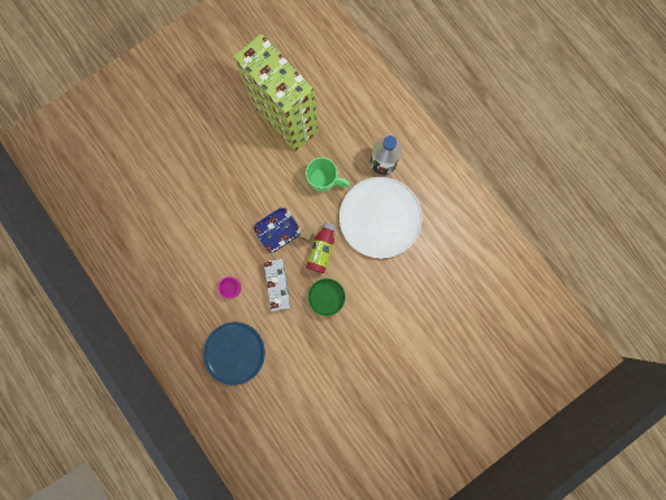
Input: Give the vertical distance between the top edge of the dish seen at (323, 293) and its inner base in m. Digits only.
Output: 0.03
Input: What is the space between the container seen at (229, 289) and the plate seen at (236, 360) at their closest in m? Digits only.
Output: 0.06
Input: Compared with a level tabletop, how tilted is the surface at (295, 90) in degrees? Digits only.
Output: 0
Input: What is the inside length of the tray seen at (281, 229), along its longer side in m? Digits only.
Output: 0.09
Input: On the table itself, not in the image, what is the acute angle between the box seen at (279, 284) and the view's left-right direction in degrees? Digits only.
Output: 80
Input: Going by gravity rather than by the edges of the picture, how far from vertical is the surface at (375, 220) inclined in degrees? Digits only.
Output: 90
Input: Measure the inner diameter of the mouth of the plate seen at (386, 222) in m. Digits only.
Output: 0.20
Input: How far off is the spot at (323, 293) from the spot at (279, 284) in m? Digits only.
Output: 0.11
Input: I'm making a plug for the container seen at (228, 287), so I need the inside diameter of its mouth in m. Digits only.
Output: 0.04
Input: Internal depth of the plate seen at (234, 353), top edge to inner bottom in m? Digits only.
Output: 0.01
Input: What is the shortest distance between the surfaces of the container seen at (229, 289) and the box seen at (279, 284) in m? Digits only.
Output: 0.07
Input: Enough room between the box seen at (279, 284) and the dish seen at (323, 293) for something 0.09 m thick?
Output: No
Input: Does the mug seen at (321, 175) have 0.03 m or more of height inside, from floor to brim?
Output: Yes
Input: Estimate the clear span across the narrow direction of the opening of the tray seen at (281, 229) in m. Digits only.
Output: 0.08
